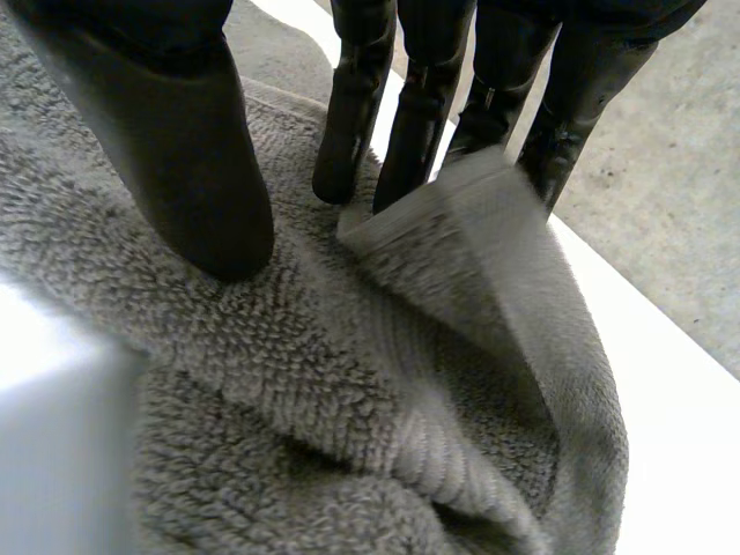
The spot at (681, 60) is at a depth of 19.1 inches.
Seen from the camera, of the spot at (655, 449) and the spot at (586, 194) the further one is the spot at (586, 194).
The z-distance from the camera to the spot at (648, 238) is 20.9 inches.
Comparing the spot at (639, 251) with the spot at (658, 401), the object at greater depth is the spot at (639, 251).
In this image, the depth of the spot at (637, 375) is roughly 16.6 inches.
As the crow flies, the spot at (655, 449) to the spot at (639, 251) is 10.1 inches.
